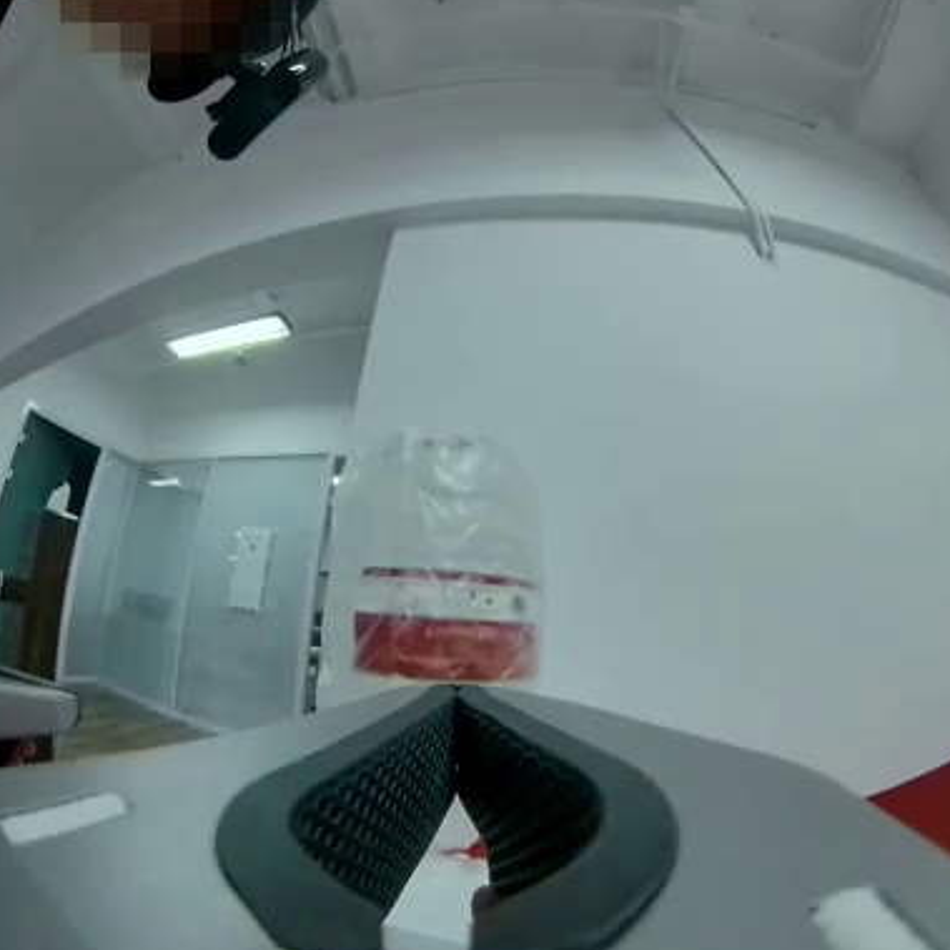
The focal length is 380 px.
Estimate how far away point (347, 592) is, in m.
0.340
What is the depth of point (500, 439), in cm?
64.8
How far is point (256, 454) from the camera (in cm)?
277.8
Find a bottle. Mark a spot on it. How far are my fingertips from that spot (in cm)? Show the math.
Where the fingertips would meet: at (435, 672), depth ≈ 10.7 cm
Bottle: at (439, 557), depth ≈ 33.7 cm
Forward = object depth - fingertip depth = 33.7 - 10.7 = 23.0 cm
Right of the fingertips ≈ -1.1 cm
Down from the fingertips ≈ 0.4 cm
Distance = √(forward² + right² + down²) = √(23.0² + (-1.1)² + 0.4²) = 23.0 cm
